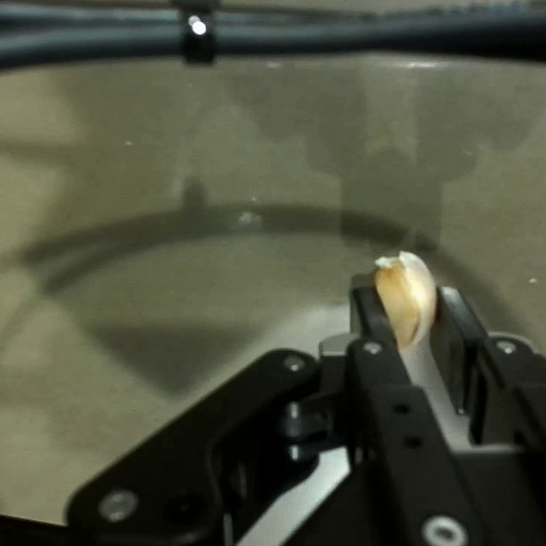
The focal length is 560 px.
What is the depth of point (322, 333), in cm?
20.4
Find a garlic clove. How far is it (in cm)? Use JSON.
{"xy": [403, 275], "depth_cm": 16.5}
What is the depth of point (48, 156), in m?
0.189
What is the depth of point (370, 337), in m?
0.132
